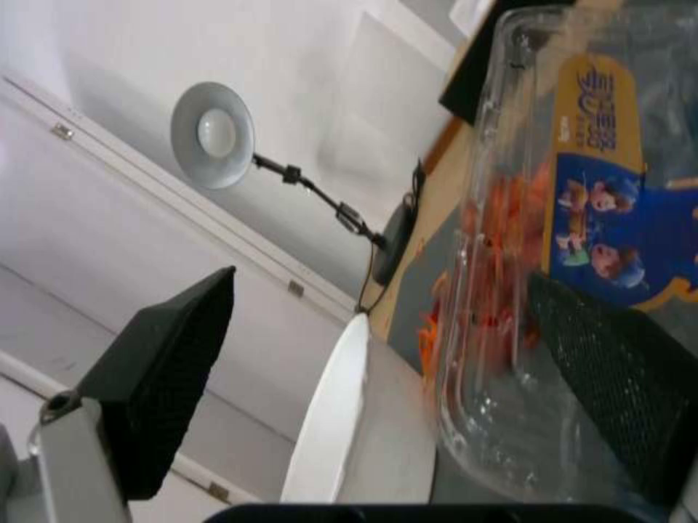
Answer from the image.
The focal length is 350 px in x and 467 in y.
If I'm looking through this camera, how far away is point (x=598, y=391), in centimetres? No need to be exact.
9 centimetres.

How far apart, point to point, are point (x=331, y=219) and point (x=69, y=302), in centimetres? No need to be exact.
82 centimetres.

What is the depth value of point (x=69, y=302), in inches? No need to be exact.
42 inches.

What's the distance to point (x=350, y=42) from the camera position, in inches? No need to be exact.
27 inches.

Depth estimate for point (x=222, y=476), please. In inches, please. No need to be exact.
33 inches.

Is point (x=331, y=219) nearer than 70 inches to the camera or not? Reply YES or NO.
YES.

